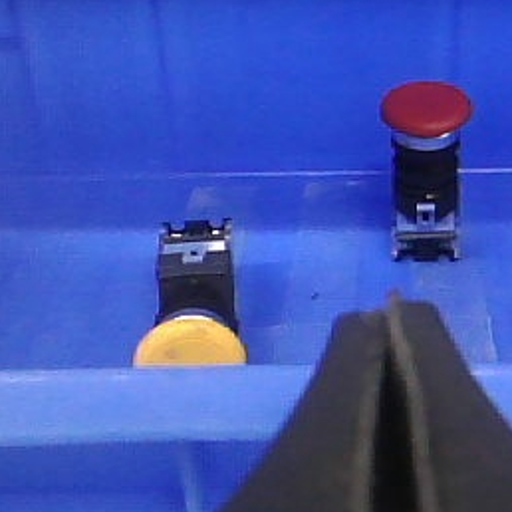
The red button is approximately 4 cm in width.
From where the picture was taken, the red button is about 39 cm away.
